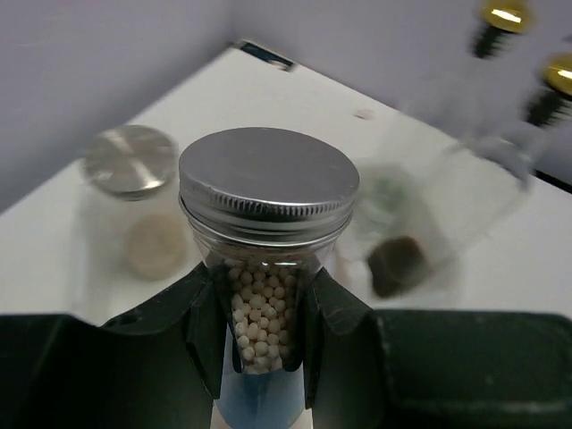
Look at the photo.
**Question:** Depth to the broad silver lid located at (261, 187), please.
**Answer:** ~9.7 cm

